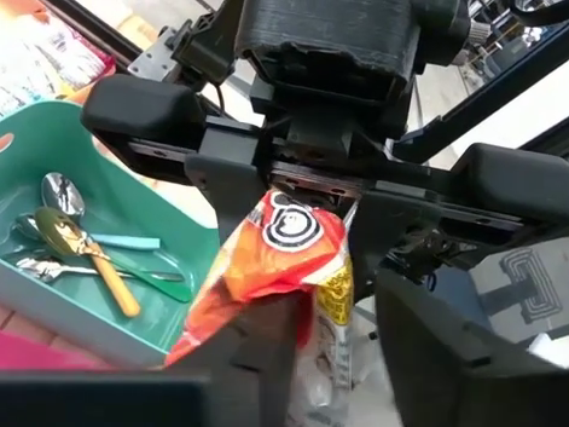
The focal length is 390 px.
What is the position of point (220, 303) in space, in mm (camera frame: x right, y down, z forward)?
(-15, 21, 93)

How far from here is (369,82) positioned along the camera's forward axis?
120 millimetres

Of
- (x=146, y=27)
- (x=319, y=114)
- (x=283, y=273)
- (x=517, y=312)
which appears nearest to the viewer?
(x=283, y=273)

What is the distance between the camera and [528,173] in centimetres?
12.9

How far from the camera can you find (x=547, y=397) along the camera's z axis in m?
0.040

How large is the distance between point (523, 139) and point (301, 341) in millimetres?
5203

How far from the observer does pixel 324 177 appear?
154 mm

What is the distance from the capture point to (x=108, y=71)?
541 mm

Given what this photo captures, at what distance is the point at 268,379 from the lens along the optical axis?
0.206ft

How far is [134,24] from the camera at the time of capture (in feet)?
2.351

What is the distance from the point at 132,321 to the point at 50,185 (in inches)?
7.01

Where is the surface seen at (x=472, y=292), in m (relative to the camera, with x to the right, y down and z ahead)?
(0.902, 0.376, 1.826)

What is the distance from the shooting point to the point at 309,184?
0.158 m

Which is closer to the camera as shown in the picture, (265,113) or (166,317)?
(265,113)

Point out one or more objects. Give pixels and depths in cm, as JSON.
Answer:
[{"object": "orange instant-noodle packet", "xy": [278, 269], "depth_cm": 8.9}]

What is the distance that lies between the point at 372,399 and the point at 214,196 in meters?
1.861

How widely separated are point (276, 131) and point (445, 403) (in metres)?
0.111

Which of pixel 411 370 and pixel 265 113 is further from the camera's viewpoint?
pixel 265 113
